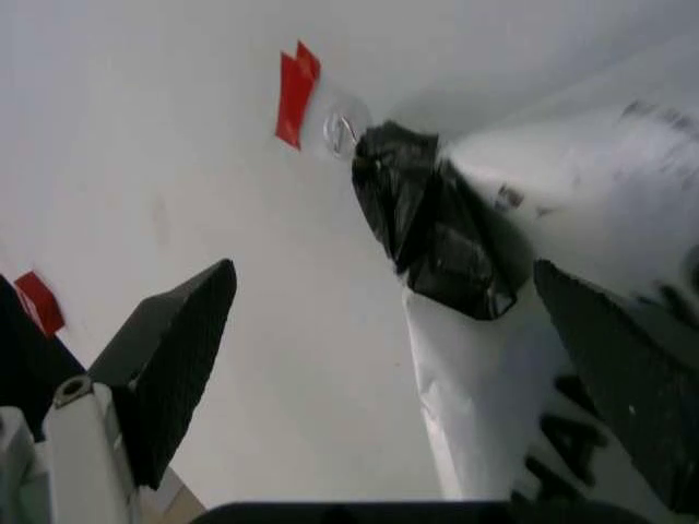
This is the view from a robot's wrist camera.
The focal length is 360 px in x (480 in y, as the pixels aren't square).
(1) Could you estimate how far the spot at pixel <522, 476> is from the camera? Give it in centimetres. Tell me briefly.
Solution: Depth: 21.1cm.
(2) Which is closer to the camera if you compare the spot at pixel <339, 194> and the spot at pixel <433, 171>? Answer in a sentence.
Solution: That's the spot at pixel <433, 171>.
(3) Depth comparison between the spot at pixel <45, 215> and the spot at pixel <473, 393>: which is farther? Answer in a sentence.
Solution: The spot at pixel <45, 215> lies farther out.
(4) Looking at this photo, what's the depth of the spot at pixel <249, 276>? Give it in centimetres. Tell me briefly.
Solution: 37.7cm, roughly.
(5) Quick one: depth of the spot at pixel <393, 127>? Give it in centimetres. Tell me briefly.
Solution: Depth: 21.6cm.
